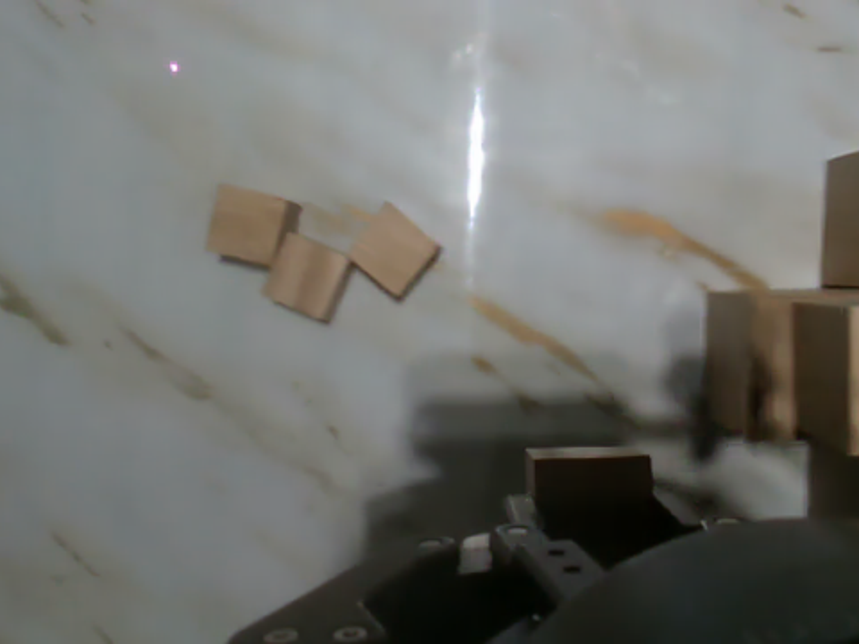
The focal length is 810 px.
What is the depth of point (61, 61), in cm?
36.9
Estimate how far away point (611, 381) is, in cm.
37.8
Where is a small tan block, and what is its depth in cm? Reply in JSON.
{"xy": [308, 276], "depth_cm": 34.7}
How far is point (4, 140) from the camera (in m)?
0.371
